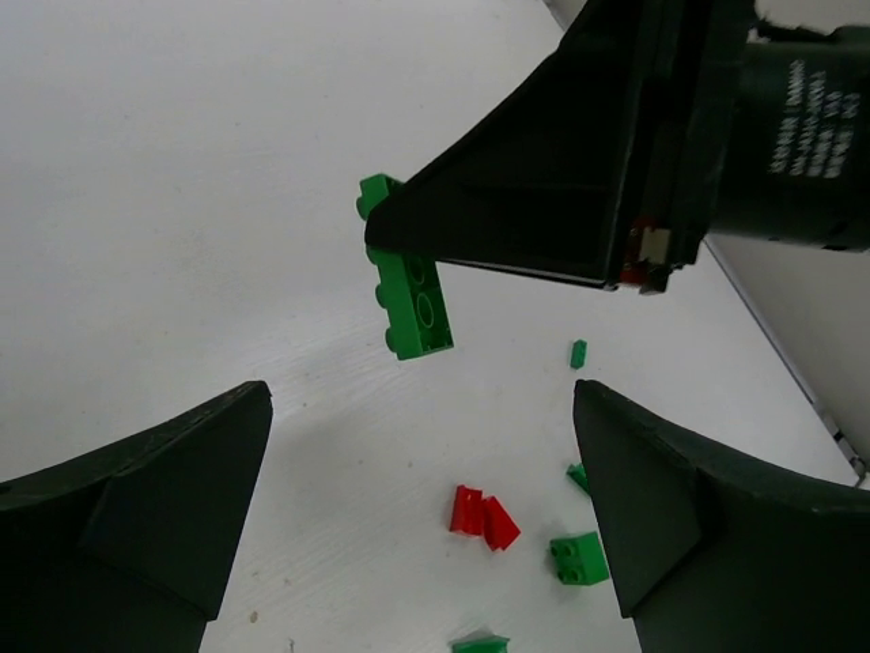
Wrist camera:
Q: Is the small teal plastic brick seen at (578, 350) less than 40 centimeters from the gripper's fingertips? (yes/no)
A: yes
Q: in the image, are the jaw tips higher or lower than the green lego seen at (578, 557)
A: higher
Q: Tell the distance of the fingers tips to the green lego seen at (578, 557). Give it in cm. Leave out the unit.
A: 27.0
